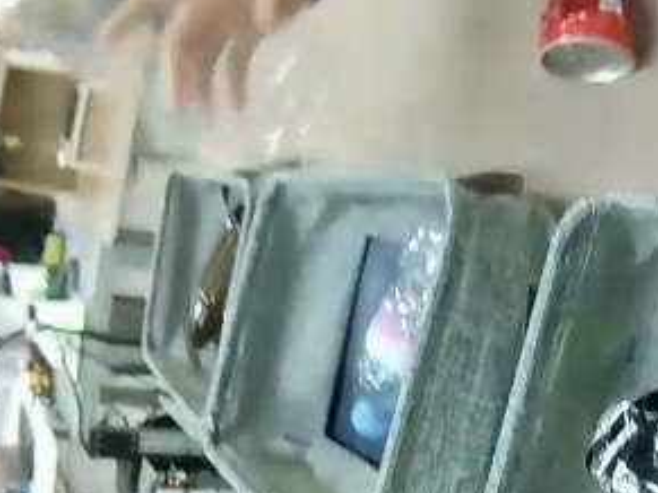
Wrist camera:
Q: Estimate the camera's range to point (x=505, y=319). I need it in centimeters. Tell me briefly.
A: From the viewpoint of this photo, point (x=505, y=319) is 39.9 cm away.
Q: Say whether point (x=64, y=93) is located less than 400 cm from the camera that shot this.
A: Yes.
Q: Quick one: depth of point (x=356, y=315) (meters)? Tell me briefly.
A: Point (x=356, y=315) lies at roughly 0.644 m from the camera.
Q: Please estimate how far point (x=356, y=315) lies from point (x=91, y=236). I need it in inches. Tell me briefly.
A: The straight-line distance between point (x=356, y=315) and point (x=91, y=236) is 70.3 in.
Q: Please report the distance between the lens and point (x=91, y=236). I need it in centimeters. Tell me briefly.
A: The camera sees point (x=91, y=236) at a depth of 228.5 cm.
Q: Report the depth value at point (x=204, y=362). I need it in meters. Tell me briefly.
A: The depth of point (x=204, y=362) is 0.936 m.
